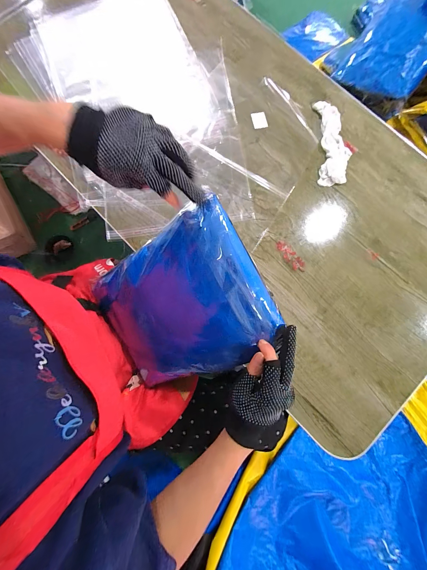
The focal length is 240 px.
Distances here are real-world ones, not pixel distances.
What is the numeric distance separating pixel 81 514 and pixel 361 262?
0.55 metres

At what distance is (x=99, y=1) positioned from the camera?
572mm

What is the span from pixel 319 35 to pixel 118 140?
1463 mm

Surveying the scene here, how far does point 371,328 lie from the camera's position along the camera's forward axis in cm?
45.1

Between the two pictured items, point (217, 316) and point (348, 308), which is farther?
point (348, 308)

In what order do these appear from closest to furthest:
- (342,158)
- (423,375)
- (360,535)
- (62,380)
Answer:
(62,380)
(423,375)
(342,158)
(360,535)

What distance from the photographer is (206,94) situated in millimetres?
535

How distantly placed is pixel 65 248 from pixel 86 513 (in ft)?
3.00

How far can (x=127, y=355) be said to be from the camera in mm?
482

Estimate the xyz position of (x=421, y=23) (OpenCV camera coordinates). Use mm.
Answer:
(610, -764, 692)

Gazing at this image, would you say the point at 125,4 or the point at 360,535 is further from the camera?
the point at 360,535

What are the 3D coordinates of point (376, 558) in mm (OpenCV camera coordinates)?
(469, 785, 680)

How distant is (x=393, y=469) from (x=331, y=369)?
640mm

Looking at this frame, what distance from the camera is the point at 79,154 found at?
264 mm

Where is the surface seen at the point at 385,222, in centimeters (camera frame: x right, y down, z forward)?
(35.5, -12.9, 49.0)

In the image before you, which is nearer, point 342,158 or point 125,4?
point 342,158

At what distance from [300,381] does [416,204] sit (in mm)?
446

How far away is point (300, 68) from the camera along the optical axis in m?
0.56

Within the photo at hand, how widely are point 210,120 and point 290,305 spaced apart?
434 millimetres

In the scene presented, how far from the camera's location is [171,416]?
1.390 feet

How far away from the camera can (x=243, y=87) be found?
0.54 m

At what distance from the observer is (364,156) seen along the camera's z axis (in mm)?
515

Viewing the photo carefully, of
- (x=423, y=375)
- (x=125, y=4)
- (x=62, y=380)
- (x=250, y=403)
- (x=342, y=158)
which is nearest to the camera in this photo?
(x=62, y=380)
